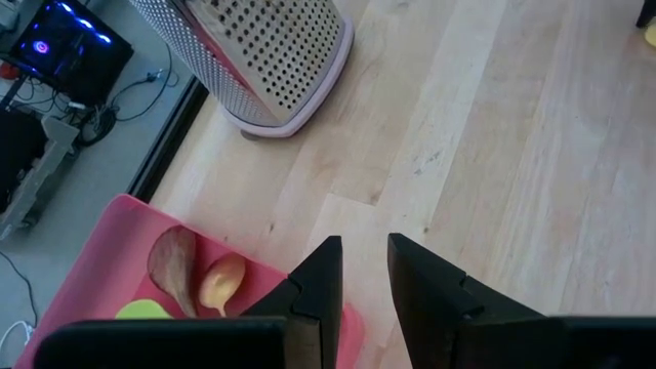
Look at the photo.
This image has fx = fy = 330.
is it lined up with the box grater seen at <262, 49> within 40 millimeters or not no
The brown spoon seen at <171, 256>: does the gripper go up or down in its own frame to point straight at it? down
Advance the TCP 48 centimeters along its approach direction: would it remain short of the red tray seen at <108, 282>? no
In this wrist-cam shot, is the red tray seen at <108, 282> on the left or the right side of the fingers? left
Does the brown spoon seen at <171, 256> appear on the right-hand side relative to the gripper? no
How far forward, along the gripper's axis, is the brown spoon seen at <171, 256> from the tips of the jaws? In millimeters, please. approx. 180 millimeters
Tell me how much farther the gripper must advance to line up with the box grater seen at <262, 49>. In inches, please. approx. 7.5 inches
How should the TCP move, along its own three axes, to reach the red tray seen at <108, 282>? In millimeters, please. left: 244 millimeters, down: 155 millimeters and forward: 192 millimeters
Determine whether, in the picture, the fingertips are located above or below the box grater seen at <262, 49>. below
